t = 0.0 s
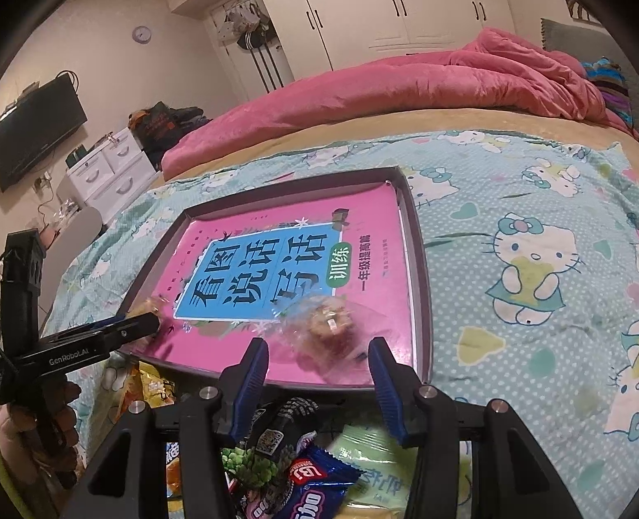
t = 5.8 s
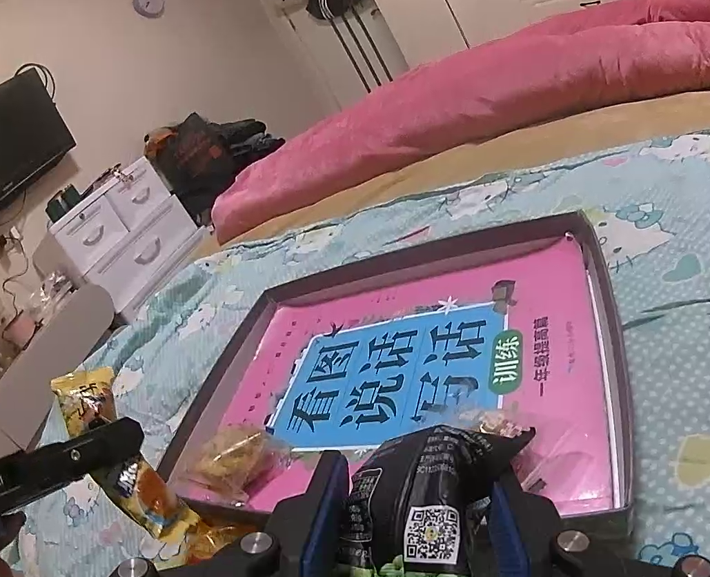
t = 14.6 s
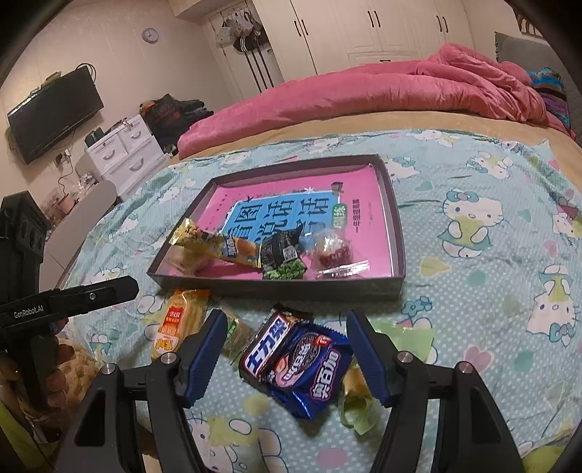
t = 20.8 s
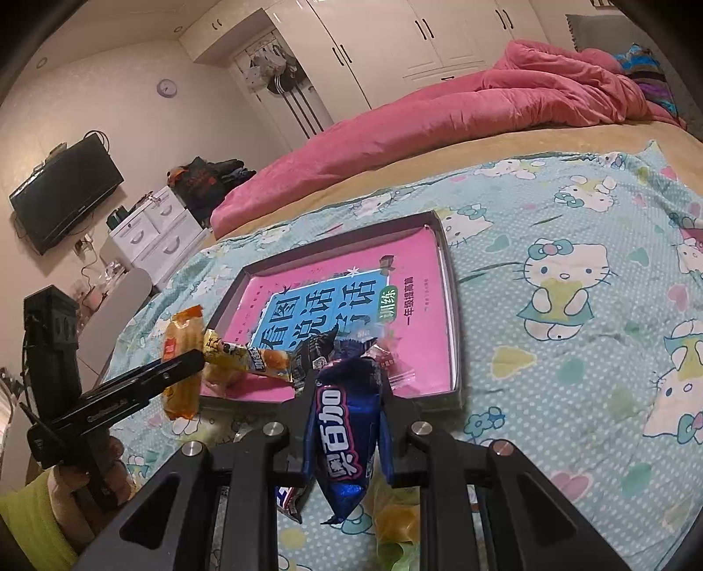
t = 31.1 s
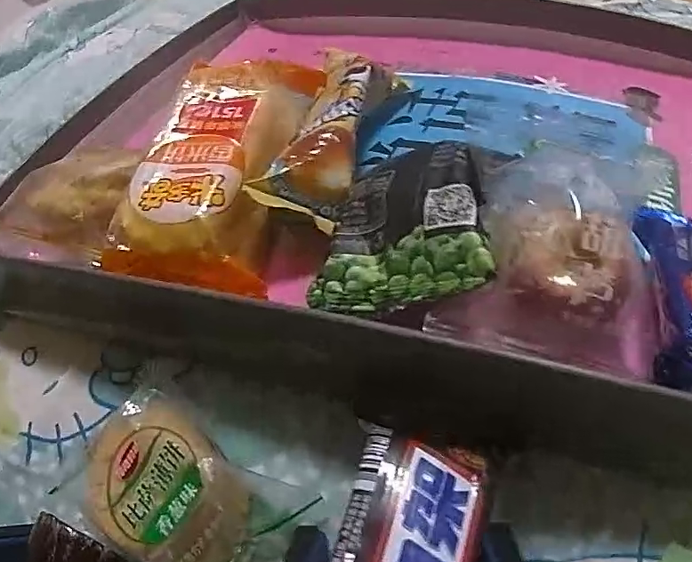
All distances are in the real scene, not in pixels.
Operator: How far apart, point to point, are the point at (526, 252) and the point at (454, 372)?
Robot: About 3.3 cm.
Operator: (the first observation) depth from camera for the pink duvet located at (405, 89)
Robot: Somewhere near 47.4 cm.
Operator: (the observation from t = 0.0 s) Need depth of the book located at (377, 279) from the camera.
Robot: The depth is 19.2 cm.
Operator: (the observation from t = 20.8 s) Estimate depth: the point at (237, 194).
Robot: 83.9 cm, roughly.
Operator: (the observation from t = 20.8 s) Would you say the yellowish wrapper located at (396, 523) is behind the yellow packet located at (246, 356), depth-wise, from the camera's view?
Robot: no
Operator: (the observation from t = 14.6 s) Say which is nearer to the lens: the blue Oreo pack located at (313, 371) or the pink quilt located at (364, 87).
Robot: That would be the blue Oreo pack.
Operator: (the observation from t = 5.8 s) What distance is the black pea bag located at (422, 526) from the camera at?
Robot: Roughly 7.9 cm.
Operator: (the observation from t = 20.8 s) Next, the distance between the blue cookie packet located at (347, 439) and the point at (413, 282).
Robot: Around 20.4 cm.
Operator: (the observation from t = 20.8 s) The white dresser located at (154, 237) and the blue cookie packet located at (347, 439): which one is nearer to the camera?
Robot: It's the blue cookie packet.
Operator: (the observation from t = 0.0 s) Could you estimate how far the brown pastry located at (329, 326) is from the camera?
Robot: I'd estimate 14.4 cm.
